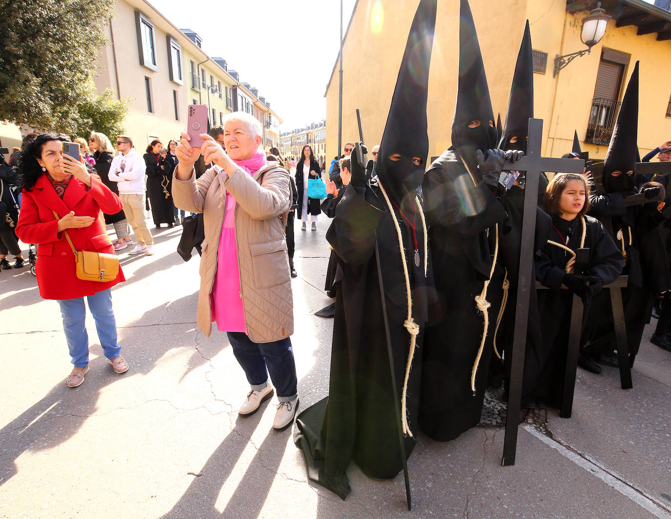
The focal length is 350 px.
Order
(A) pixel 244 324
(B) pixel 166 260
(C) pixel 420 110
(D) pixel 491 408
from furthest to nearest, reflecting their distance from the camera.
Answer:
(B) pixel 166 260 > (D) pixel 491 408 > (A) pixel 244 324 > (C) pixel 420 110

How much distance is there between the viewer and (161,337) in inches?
144

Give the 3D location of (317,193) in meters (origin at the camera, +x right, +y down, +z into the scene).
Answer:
(-0.39, -1.46, 7.75)

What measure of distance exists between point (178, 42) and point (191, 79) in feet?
7.74

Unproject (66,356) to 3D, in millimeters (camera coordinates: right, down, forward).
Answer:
(-2515, 908, 3277)

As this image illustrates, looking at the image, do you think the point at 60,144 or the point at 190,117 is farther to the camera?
the point at 60,144

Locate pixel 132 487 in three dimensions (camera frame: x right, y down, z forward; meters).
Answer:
(-1.15, 1.30, 1.99)

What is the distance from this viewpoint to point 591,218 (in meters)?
2.63

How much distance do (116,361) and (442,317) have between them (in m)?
2.76

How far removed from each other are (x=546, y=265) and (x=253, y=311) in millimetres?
2071

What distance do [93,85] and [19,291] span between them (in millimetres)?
11350

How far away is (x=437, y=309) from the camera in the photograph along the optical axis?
210 cm

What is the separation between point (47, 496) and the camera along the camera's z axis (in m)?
1.93

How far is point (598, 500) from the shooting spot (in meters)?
1.92

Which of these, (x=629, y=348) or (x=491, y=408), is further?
(x=629, y=348)

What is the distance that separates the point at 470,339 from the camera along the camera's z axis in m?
2.21

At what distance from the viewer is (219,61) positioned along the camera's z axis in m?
31.7

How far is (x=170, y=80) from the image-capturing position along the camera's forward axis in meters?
20.8

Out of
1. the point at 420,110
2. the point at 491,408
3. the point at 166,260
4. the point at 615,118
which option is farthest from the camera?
the point at 615,118

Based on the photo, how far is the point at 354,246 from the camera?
1730 mm

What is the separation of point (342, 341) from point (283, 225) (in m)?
0.91

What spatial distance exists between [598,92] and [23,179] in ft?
41.9

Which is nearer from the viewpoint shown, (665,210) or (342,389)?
(342,389)
